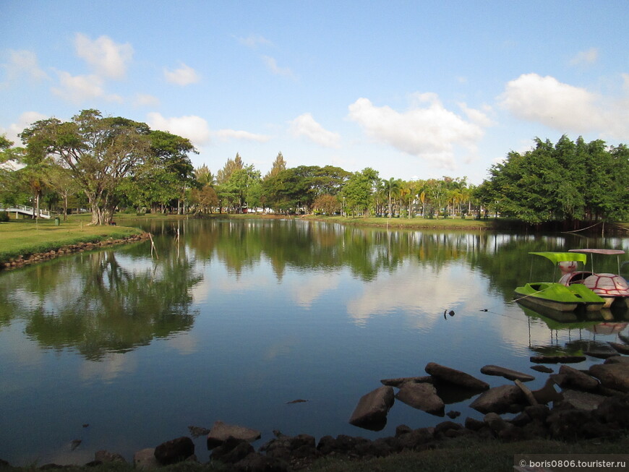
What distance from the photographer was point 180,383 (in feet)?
37.6

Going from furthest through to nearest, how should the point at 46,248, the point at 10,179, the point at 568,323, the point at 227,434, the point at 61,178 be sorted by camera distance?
the point at 61,178 → the point at 10,179 → the point at 46,248 → the point at 568,323 → the point at 227,434

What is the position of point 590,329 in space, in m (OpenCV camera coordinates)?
(10.44, 3.53, 17.23)

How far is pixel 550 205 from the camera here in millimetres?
65188

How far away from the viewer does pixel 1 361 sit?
41.8 ft

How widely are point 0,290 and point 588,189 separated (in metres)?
69.5

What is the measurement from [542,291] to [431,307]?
5.07 meters

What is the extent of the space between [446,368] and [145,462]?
723cm

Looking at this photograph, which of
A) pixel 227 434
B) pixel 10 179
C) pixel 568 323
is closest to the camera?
pixel 227 434

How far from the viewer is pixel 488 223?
259 feet

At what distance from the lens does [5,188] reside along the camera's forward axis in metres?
48.0

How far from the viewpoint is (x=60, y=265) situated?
102ft

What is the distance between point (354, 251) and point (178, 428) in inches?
1376

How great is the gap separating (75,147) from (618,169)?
7369cm

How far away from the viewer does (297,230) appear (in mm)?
72062

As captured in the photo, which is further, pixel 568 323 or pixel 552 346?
pixel 568 323

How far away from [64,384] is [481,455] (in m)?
9.82

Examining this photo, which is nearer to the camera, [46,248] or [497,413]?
[497,413]

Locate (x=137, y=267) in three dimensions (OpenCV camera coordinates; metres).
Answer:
(-12.02, 2.15, 30.83)

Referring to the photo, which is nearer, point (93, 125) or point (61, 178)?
point (93, 125)

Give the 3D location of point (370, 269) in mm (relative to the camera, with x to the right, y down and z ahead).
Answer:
(3887, 2307, 31594)

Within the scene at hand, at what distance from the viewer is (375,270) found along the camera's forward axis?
102ft

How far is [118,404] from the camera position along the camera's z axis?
1023 cm
